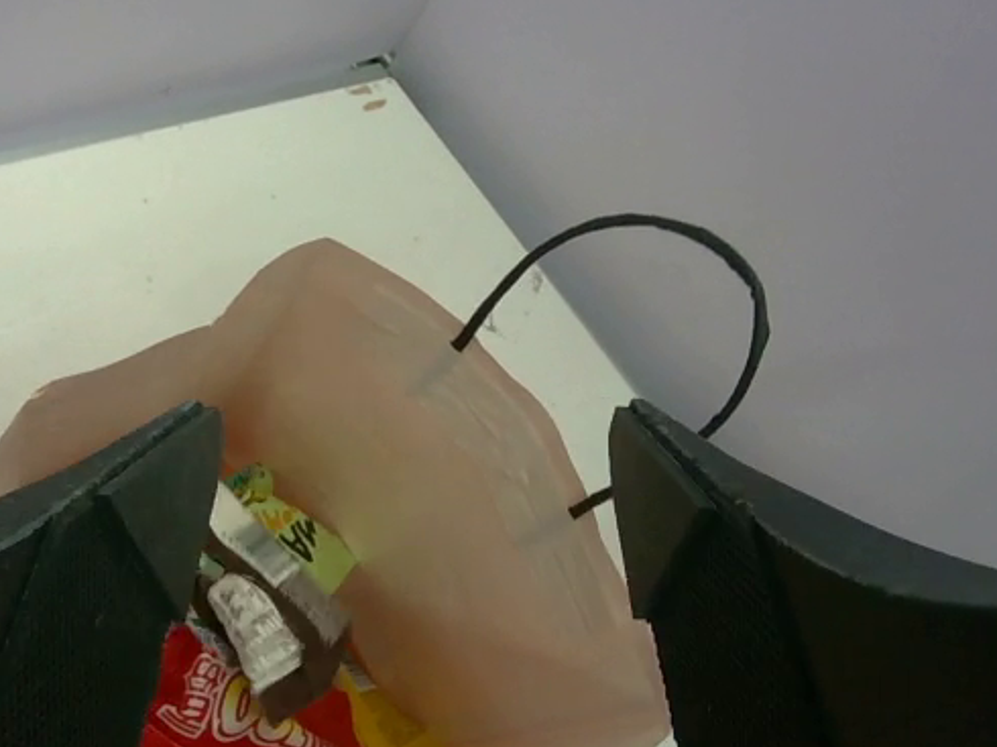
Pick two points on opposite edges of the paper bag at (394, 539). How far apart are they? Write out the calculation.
Actual span ~ 20.0 cm
Edges: (141, 353), (663, 736)
Span in pixels = sqrt((663 - 141)**2 + (736 - 353)**2) = 647 px
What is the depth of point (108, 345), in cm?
50.4
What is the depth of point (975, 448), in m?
0.592
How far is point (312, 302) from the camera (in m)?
0.287
